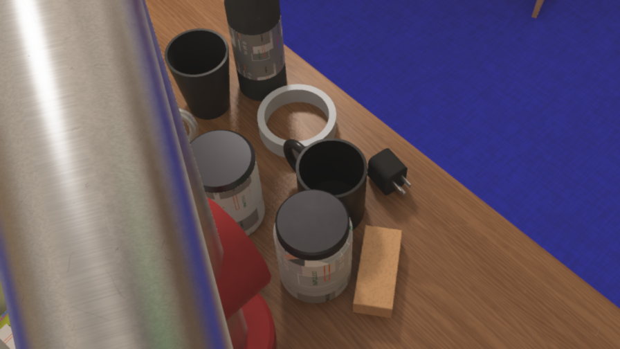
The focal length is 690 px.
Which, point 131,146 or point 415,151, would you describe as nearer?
point 131,146

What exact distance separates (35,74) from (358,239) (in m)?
0.550

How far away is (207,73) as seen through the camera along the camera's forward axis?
0.759m

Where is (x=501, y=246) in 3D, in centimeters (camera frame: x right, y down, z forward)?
(20.3, 7.6, 73.7)

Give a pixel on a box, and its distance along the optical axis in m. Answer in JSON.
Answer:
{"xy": [377, 271], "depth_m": 0.701}

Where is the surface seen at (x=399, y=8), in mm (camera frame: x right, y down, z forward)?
(269, -497, 2082)

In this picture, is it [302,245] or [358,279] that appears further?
[358,279]

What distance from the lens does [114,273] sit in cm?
21.8

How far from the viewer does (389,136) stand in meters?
0.819

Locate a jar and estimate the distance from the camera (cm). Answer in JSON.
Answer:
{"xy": [313, 245], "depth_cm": 62.0}

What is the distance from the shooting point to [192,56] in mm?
820

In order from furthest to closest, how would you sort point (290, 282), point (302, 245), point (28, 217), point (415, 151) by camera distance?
point (415, 151), point (290, 282), point (302, 245), point (28, 217)

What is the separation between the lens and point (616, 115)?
184.4cm

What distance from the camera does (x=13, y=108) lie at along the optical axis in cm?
22.5

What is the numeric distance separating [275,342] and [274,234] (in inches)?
4.39

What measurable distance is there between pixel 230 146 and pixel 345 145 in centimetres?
12.0

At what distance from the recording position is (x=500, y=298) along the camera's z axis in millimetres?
706

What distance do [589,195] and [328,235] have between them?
4.211 ft

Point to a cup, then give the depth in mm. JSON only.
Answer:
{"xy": [200, 59], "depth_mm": 828}

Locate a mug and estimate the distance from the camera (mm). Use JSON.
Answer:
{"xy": [331, 171], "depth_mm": 768}

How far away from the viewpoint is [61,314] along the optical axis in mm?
216
